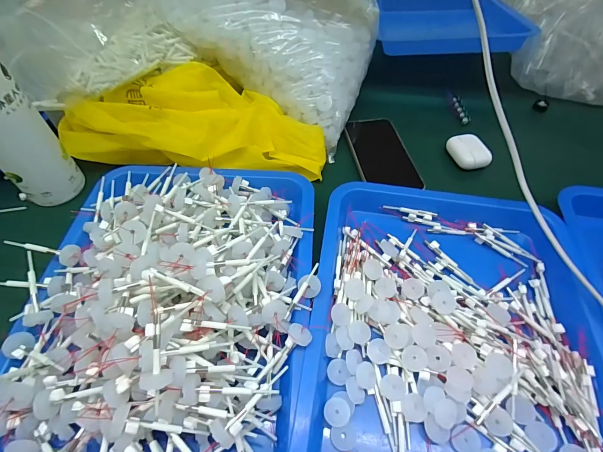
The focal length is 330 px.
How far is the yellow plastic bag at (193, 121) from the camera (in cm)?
43.8
